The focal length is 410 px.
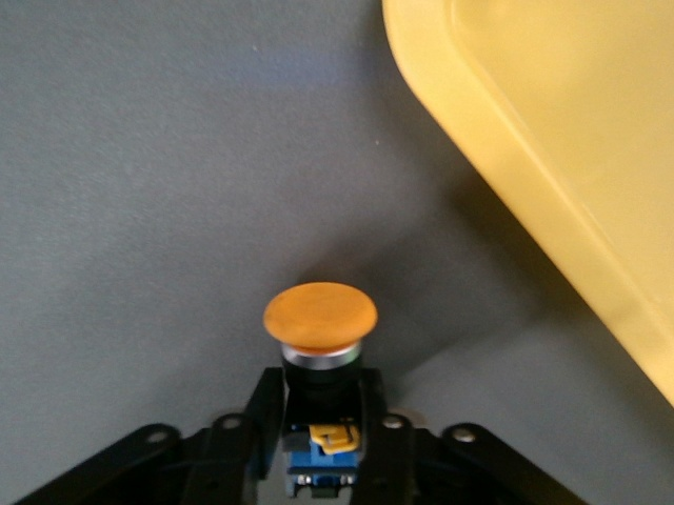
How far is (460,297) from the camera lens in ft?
0.53

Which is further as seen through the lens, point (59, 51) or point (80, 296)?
point (80, 296)

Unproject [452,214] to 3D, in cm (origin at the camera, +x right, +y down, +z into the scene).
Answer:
(4.1, -1.5, 15.0)

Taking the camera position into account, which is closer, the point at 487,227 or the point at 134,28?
the point at 134,28

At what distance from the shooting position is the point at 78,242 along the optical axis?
0.480 ft

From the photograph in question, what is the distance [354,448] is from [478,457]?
0.159ft

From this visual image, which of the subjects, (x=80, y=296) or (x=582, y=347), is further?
(x=582, y=347)

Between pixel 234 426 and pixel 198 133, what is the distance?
0.09 meters

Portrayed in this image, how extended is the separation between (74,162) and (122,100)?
0.03m

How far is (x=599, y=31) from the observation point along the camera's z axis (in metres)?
0.13

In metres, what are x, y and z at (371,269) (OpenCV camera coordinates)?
(0.012, 0.006, 0.156)

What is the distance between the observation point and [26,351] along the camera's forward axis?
0.16 meters

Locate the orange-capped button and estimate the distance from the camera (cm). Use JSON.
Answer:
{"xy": [319, 316], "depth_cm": 13.5}

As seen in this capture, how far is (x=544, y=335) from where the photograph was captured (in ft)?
0.56

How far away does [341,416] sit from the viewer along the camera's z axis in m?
0.14

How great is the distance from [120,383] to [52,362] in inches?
1.09

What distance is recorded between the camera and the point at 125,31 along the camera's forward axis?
12.3 centimetres

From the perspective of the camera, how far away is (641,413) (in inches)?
7.47
